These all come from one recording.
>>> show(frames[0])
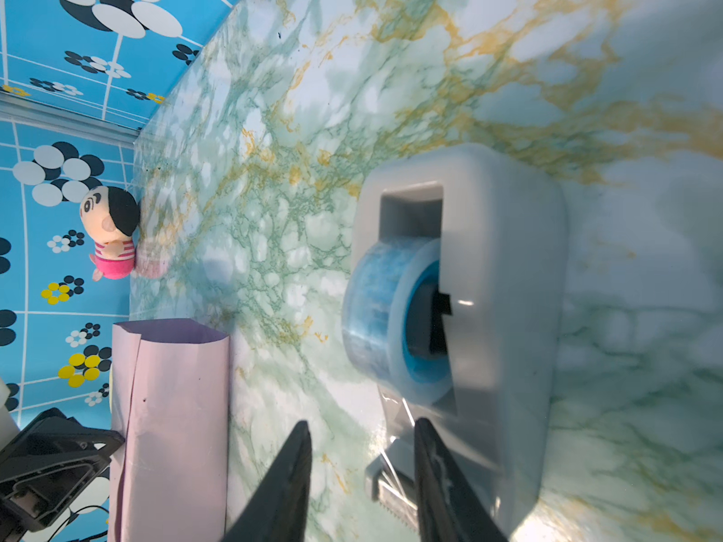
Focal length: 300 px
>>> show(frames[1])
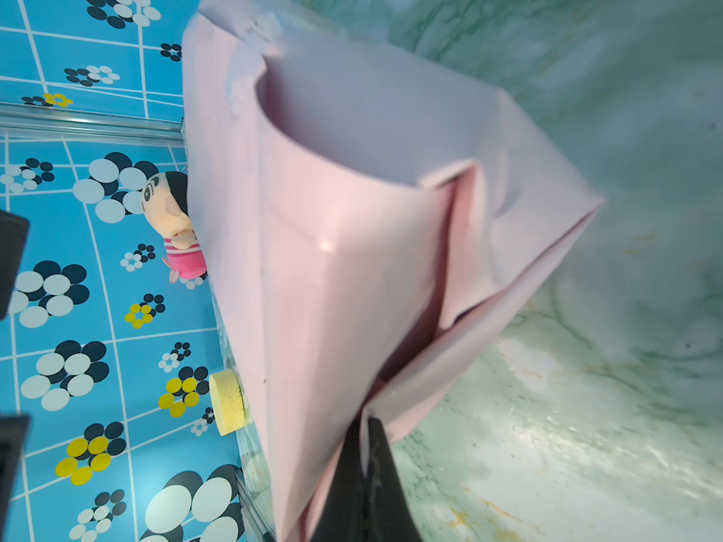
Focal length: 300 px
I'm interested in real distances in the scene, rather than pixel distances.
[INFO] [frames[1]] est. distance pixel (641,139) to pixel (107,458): 81.5 cm
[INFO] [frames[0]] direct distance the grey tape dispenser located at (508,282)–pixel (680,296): 5.1 cm
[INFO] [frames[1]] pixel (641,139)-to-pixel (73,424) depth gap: 45.2 cm
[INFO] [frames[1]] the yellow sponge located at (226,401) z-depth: 50.2 cm
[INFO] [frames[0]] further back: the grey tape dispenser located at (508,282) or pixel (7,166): pixel (7,166)
